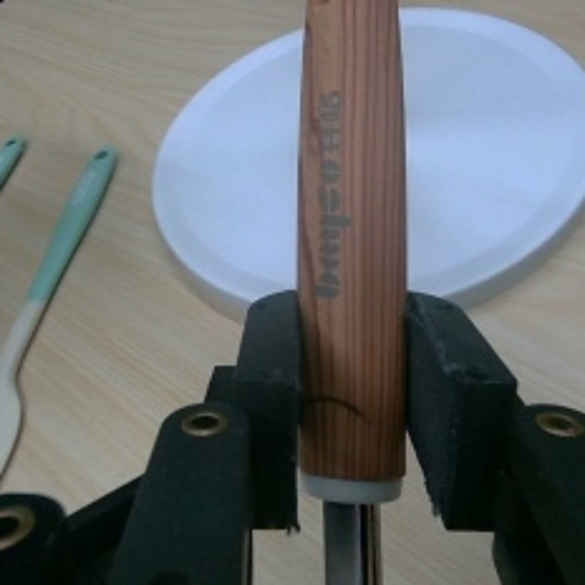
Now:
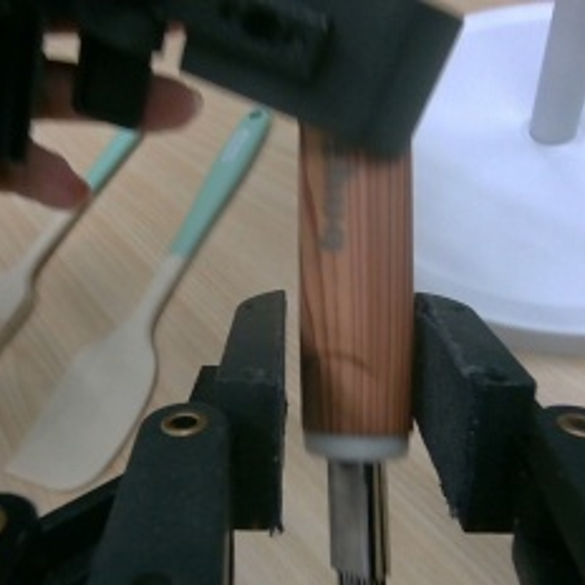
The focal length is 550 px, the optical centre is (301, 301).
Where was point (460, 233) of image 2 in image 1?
[282, 236]
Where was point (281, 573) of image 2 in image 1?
hidden
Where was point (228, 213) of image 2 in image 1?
[81, 251]
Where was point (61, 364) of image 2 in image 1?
out of view
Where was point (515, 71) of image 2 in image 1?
hidden
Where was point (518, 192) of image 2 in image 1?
hidden
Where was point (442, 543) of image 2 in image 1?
hidden
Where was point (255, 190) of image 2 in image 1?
[106, 226]
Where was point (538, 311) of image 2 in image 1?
hidden
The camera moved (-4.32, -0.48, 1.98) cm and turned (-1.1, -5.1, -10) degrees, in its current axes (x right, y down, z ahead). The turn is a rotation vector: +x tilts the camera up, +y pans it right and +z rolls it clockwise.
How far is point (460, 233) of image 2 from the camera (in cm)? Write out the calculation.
Same point in image 1: (282, 236)
Lens distortion: small
Corrected for the turn = (282, 236) rotated by (1.1, 5.1, 10) degrees = (343, 227)
Parallax in x = 343 − 460 = -117 px
Pixels from centre = 343 − 301 = 42 px
Depth = (focal length × move right − pixels from centre × move ahead) / parallax = (550 × (-4.32) − 42 × 1.98) / (-117) = (-2376 − 83.16) / (-117) = -2459.16 / (-117) = 21.0 cm
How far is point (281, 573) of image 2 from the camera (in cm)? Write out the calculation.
Same point in image 1: hidden, so can't triangulate
Estimated depth ≈ 16.3 cm
